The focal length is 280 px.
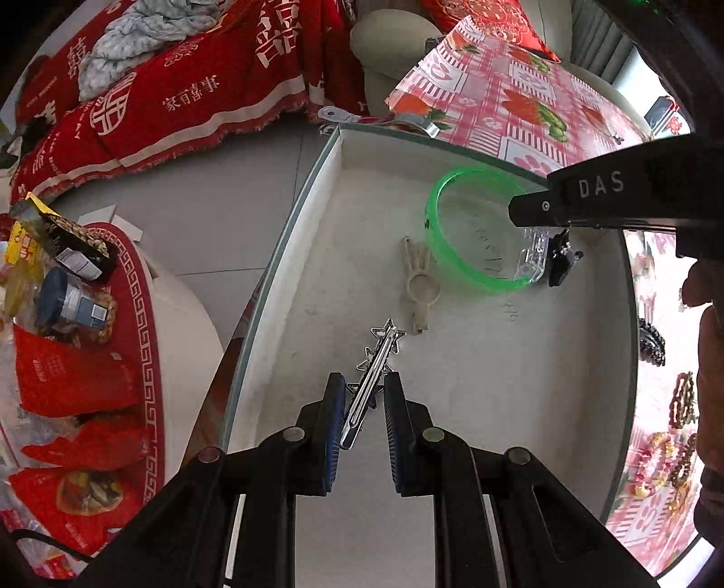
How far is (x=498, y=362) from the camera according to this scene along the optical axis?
0.134 metres

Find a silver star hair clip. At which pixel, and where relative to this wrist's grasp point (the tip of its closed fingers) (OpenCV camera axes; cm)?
(373, 367), offset (0.4, -0.8, -0.2)

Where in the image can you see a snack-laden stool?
(91, 339)

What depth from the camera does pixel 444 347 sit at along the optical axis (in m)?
0.136

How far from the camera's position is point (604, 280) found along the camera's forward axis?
146mm

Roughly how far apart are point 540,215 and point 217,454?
16.7 cm

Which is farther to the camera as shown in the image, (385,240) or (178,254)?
(178,254)

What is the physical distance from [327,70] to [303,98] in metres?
0.119

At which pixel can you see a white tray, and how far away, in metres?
(453, 407), 0.128 metres

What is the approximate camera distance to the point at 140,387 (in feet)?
1.021

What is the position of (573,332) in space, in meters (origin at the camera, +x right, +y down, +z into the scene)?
(0.132, 0.015, 0.140)

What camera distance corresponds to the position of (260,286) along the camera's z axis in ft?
0.378

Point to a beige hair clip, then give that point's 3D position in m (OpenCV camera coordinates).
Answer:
(419,285), at (0.028, -0.012, 0.143)

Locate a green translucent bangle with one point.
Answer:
(446,253)

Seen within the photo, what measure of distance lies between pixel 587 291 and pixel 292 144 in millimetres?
1015

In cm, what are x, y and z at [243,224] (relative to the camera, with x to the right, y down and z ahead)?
(-37.6, -26.2, 77.9)

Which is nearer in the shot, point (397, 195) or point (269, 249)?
point (397, 195)

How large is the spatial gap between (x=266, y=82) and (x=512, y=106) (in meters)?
0.740

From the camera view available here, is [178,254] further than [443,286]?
Yes

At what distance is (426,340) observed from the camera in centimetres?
13.7

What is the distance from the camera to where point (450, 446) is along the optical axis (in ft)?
0.228

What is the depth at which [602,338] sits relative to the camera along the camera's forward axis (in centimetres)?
13.8
